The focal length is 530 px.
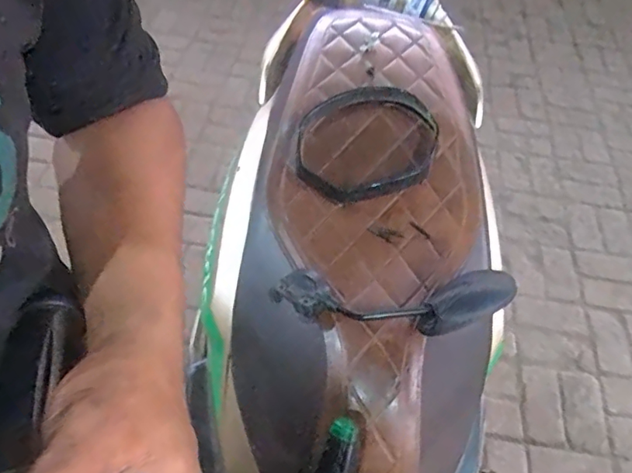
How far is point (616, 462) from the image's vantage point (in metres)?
1.327

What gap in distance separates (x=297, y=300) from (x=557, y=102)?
6.461 ft

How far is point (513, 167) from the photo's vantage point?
1.902 m

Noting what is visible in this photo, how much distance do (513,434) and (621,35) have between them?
199.1cm

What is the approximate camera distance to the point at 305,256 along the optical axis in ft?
2.139

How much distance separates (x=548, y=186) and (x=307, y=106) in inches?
55.59

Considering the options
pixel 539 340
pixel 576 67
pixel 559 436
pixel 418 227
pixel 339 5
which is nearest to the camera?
pixel 418 227

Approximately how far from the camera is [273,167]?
2.309 feet

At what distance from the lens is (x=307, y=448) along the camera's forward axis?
564 mm

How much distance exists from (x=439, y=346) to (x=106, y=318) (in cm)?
43.6

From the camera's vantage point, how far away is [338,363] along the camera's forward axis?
0.567 m

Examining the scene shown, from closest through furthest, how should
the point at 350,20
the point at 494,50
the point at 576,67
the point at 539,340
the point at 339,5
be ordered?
the point at 350,20
the point at 339,5
the point at 539,340
the point at 576,67
the point at 494,50

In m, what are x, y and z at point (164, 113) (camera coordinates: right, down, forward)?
(-0.103, -0.084, 0.364)

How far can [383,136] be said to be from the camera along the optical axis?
27.90 inches

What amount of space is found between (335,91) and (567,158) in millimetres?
1587

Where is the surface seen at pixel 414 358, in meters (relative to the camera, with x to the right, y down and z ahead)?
(0.103, 0.129, 0.564)

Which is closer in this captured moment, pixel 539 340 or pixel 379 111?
pixel 379 111

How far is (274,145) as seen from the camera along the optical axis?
723 millimetres

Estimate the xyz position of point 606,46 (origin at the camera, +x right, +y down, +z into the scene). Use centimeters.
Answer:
(125.9, -82.2, 231.6)

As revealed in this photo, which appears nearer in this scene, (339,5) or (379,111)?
(379,111)

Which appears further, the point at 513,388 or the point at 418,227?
the point at 513,388

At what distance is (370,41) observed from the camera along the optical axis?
79.4 centimetres

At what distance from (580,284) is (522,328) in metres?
0.286
